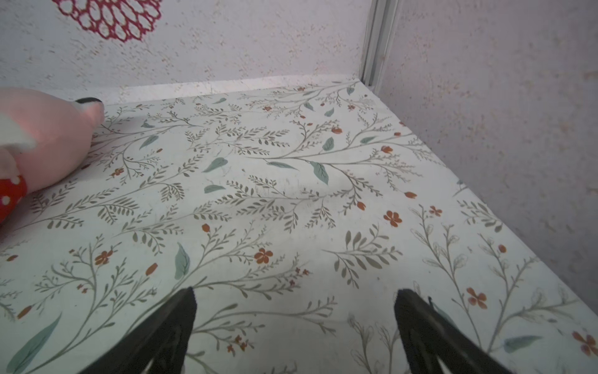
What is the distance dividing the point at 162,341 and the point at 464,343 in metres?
0.099

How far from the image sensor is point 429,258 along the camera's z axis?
0.580 ft

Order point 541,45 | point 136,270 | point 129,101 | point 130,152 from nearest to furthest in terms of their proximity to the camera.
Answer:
point 136,270 → point 541,45 → point 130,152 → point 129,101

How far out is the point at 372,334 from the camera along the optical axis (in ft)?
0.466

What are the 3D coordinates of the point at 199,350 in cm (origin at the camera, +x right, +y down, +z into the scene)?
(-6.4, 10.4, 13.7)

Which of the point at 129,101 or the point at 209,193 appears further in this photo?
the point at 129,101

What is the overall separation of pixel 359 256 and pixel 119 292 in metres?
0.193

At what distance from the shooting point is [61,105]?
218 millimetres

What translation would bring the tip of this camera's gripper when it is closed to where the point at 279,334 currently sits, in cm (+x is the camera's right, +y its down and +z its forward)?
(-1.1, 4.7, 4.8)

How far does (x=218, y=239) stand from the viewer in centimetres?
19.2

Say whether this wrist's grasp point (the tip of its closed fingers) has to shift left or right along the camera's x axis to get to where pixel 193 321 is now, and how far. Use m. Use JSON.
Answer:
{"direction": "left", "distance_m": 0.046}

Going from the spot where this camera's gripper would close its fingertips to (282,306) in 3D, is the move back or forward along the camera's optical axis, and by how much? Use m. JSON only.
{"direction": "forward", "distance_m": 0.060}

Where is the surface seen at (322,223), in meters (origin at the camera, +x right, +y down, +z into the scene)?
(0.024, 0.038, 0.202)

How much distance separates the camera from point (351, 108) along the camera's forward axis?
35.5 cm

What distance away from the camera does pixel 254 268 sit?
17.3 cm

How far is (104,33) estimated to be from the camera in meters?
0.354

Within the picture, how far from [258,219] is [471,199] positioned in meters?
0.221

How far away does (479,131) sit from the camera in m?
0.266

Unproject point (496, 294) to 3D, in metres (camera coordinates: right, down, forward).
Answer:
(0.150, 0.079, 0.157)

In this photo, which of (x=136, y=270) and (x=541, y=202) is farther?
(x=541, y=202)

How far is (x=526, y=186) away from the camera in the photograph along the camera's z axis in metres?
0.225

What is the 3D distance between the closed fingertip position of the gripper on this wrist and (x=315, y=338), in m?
0.068

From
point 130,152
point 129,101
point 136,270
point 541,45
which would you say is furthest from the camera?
point 129,101

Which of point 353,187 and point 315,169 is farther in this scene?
point 315,169

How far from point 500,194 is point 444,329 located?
26.9 cm

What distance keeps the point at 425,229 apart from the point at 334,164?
11.6cm

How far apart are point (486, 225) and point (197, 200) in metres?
0.286
